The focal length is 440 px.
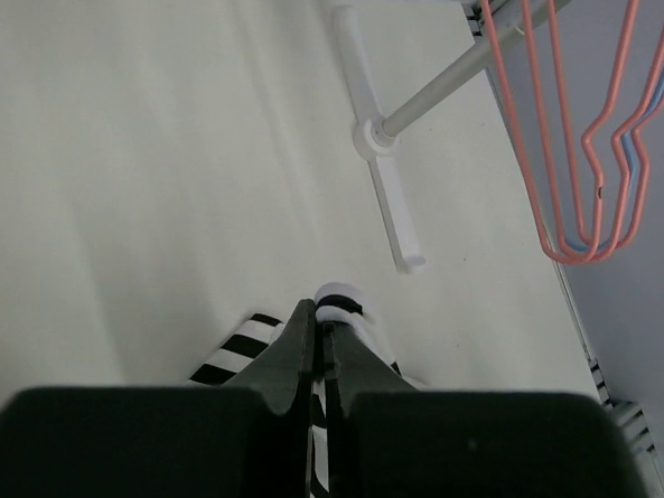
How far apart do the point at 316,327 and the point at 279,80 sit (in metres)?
0.50

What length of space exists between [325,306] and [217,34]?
505 millimetres

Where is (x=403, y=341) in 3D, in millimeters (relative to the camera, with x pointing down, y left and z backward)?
(119, -92, -559)

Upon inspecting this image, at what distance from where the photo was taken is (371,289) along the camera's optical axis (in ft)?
1.81

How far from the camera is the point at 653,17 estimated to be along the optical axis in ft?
1.91

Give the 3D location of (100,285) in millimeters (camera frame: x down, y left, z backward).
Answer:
(36, 226, -421)

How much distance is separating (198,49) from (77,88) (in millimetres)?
143

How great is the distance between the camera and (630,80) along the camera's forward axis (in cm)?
62.2

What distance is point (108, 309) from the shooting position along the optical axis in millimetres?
421

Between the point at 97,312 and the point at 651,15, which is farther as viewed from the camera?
the point at 651,15

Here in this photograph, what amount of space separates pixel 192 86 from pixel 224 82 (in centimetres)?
4.0

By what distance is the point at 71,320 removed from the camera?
405 mm

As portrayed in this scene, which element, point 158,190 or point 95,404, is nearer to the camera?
point 95,404

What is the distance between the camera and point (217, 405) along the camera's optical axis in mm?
33

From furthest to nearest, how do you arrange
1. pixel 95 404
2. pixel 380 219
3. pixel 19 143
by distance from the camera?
pixel 380 219, pixel 19 143, pixel 95 404

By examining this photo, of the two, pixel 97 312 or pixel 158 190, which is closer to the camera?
pixel 97 312

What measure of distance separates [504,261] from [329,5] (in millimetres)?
452

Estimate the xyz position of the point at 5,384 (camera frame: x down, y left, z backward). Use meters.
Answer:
(0.118, 0.286, -0.374)

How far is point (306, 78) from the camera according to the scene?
57.0cm

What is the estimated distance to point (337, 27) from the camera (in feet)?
1.97

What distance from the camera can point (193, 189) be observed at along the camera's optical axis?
0.48 m

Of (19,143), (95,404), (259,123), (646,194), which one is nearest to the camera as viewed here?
(95,404)

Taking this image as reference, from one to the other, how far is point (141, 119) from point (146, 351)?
24.7 centimetres
